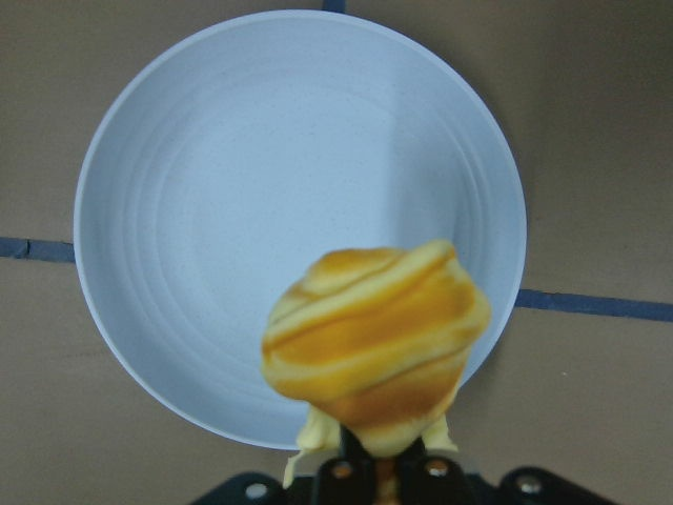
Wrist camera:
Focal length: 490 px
Which of these is closer to the viewer: the blue plate at (264,210) or the bread at (378,348)?

Looks like the bread.

Compare the surface at (159,357) with the surface at (314,335): which one is closer to the camera?

The surface at (314,335).

What is the depth value of the surface at (45,468)?

The camera is 26.4 cm from the surface at (45,468).

Checking: how far is the surface at (34,46) from my camera right now?

Roughly 21.4 cm from the viewpoint.

i need the depth for the surface at (283,194)

I'd estimate 23.2 cm.

